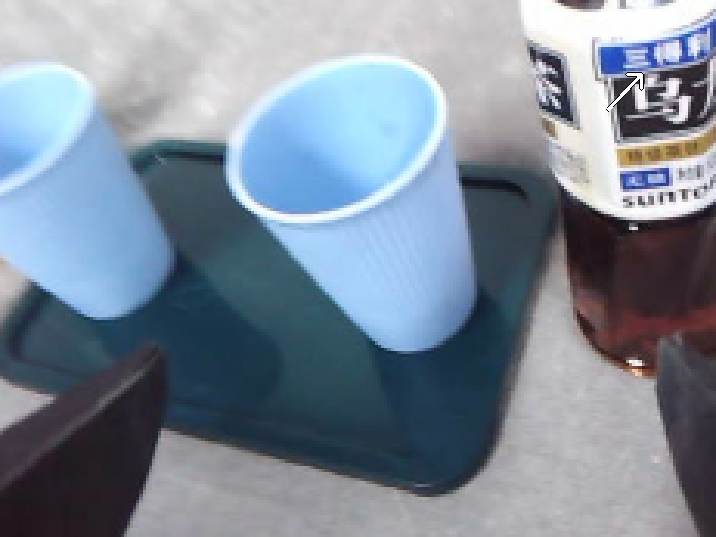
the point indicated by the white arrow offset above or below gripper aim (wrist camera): 1.0 in up
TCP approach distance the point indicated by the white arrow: 3.5 in
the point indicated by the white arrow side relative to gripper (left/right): Right
